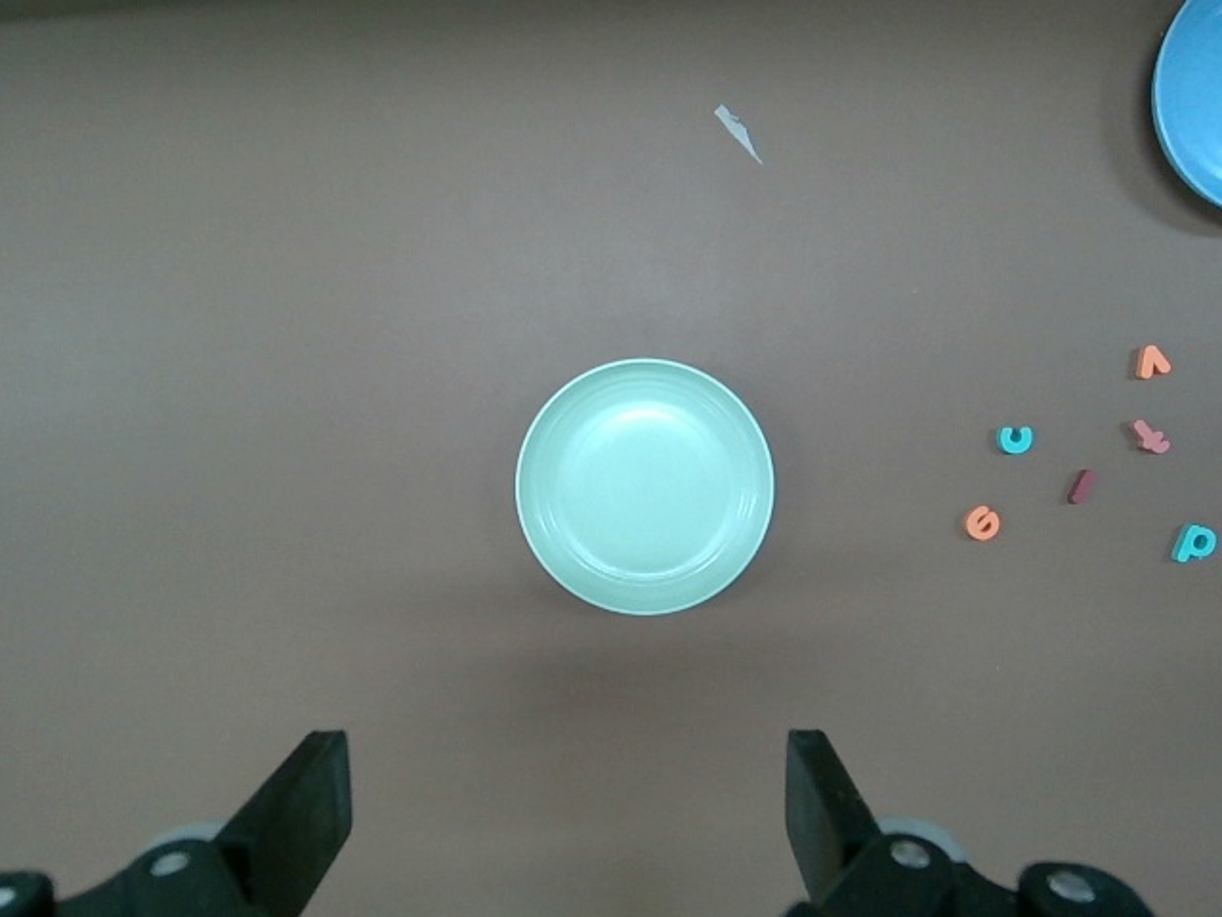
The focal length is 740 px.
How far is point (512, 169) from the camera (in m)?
0.573
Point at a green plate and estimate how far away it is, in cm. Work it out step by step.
Location: (642, 463)
Edge pixels: (516, 487), (772, 487)
Size in pixels = 772 - 516 = 256 px
Real size: about 19.6 cm
Depth = focal length * real size / size in pixels = 740 * 19.6 / 256 = 56.7 cm
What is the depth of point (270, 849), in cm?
11.6
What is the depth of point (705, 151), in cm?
57.0
